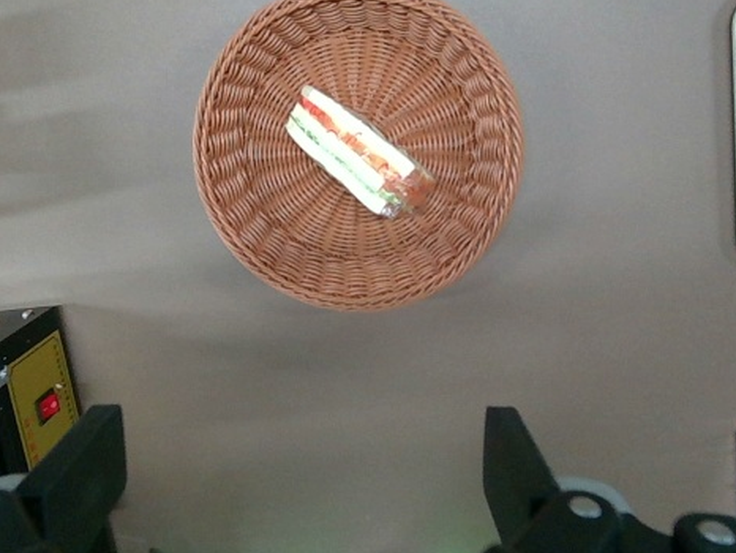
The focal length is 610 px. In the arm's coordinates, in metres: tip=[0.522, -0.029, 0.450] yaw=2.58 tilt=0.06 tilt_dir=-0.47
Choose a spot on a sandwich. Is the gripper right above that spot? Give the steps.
Sandwich: at (354, 154)
Where the gripper would land: (366, 195)
Error right in the image ≈ -0.007 m
Error up in the image ≈ 0.047 m
Image right, in the arm's axes = (cos(yaw), sin(yaw)) = (cos(2.58), sin(2.58)) = (-0.846, 0.533)
Image up, in the arm's axes = (-sin(yaw), cos(yaw)) = (-0.533, -0.846)
Move = error right · image right + error up · image up = -0.007 · (-0.846, 0.533) + 0.047 · (-0.533, -0.846) = (-0.019, -0.043) m
Goal = tip + move = (0.522, -0.029) + (-0.019, -0.043) = (0.503, -0.072) m
Distance to move = √((-0.019)² + (-0.043)²) = 0.047 m
Lined up (within 0.02 m)? 0.047 ≥ 0.02, so no
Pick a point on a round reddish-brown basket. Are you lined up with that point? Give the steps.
Round reddish-brown basket: at (256, 229)
Where the gripper would land: (366, 195)
Error right in the image ≈ -0.106 m
Error up in the image ≈ -0.030 m
Image right, in the arm's axes = (cos(yaw), sin(yaw)) = (cos(2.58), sin(2.58)) = (-0.846, 0.533)
Image up, in the arm's axes = (-sin(yaw), cos(yaw)) = (-0.533, -0.846)
Move = error right · image right + error up · image up = -0.106 · (-0.846, 0.533) + (-0.030) · (-0.533, -0.846) = (0.106, -0.031) m
Goal = tip + move = (0.522, -0.029) + (0.106, -0.031) = (0.628, -0.060) m
Distance to move = √(0.106² + (-0.031)²) = 0.110 m
Lined up (within 0.02 m)? 0.110 ≥ 0.02, so no
